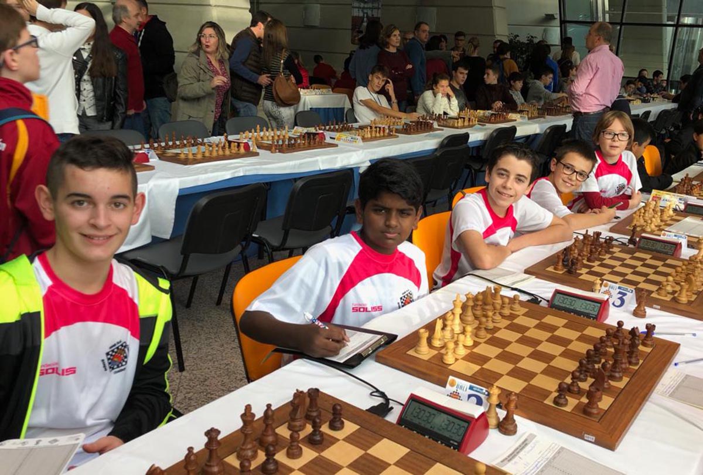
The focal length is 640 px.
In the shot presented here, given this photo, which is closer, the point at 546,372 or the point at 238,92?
the point at 546,372

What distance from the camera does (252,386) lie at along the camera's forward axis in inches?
60.4

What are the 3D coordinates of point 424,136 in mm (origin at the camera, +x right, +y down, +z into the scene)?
(667, -924, 5836)

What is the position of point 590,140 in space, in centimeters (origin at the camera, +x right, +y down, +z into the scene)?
(256, -104, 685)

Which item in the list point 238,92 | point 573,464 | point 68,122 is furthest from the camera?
point 238,92

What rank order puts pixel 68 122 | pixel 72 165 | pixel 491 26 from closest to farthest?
pixel 72 165
pixel 68 122
pixel 491 26

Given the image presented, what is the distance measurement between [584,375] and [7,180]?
208 centimetres

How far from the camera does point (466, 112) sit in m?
7.10

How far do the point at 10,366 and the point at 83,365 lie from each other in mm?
171

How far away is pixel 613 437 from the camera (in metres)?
1.34

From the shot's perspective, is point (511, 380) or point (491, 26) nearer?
point (511, 380)

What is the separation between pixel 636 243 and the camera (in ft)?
9.39

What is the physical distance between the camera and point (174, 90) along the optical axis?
715 centimetres

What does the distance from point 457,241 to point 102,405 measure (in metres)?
1.61

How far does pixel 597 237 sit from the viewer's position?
9.04 ft

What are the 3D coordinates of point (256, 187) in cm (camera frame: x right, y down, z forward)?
(-50, -26, 337)

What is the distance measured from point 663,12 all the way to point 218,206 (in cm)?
1635

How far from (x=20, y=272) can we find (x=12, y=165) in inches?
41.8

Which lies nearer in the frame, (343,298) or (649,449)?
(649,449)

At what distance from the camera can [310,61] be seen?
1554cm

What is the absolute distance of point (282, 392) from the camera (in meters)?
1.51

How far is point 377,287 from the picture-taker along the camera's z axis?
2162 millimetres

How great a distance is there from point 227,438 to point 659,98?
12.9 m
